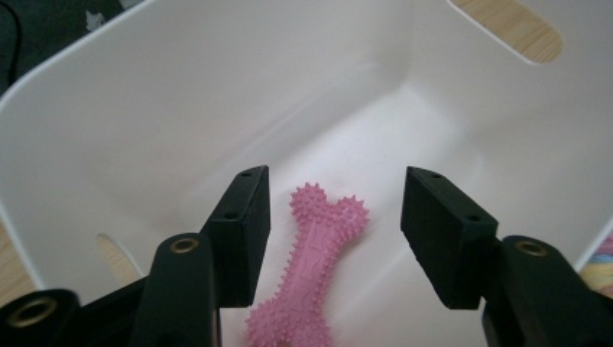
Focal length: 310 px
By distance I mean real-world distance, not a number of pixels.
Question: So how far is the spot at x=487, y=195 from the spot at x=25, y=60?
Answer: 141.4 cm

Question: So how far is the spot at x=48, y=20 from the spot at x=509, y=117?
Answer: 147.5 cm

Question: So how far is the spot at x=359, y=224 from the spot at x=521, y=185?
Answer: 11.5 cm

